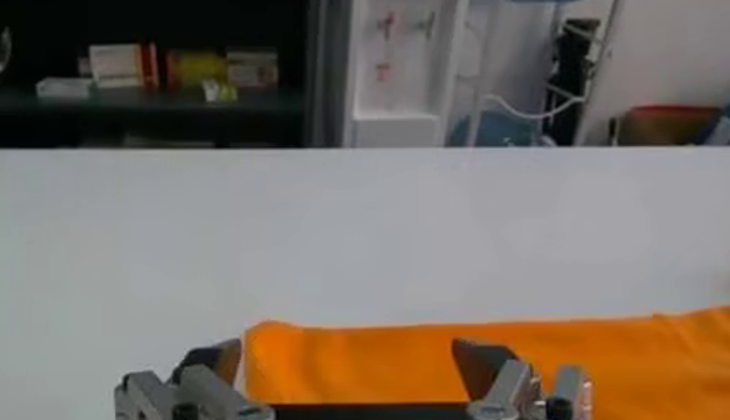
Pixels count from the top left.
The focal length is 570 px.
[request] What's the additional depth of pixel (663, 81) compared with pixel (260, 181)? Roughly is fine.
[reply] Close to 168 centimeters.
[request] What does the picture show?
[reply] A two-jawed metal gripper is over an orange cloth on a white table, with a dark shelf of small boxes and a white dispenser-like unit behind.
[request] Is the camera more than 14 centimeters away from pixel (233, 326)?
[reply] Yes
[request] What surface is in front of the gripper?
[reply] A plain white tabletop
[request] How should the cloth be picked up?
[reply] Pinch an edge and lift gently
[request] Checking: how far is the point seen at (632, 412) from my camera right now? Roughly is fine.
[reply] 28 centimeters.
